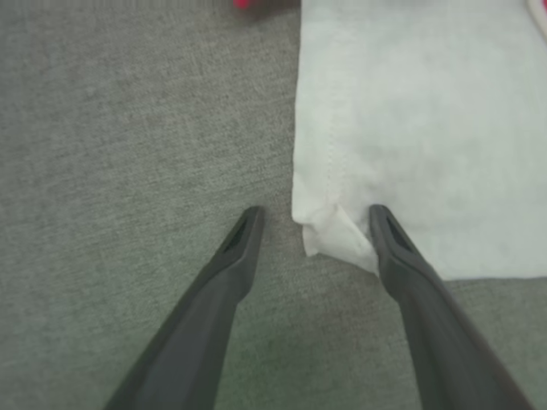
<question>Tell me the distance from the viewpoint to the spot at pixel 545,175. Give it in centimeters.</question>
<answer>Roughly 8.8 cm from the viewpoint.</answer>
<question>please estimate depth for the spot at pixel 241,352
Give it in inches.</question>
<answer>About 3.9 in.</answer>
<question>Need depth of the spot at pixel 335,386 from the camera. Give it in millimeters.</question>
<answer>Approximately 97 mm.</answer>
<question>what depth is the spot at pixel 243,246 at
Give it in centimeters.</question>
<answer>It's about 8.4 cm away.</answer>
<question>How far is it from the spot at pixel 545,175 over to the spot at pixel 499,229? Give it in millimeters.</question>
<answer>It comes to 26 mm.</answer>
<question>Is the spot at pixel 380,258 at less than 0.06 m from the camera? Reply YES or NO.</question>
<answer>NO.</answer>
